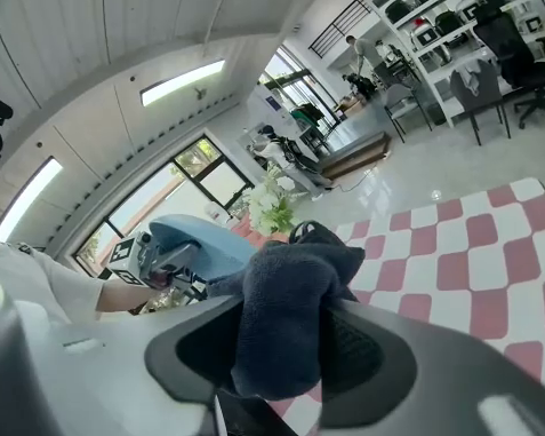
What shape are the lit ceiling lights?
Long rectangles
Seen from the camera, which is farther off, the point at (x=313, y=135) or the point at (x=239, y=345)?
The point at (x=313, y=135).
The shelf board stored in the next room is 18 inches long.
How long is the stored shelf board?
18 inches
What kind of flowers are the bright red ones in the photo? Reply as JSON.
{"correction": "The flowers in the photo are white, not bright red."}
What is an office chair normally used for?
It is used for sitting on, usually at a desk.
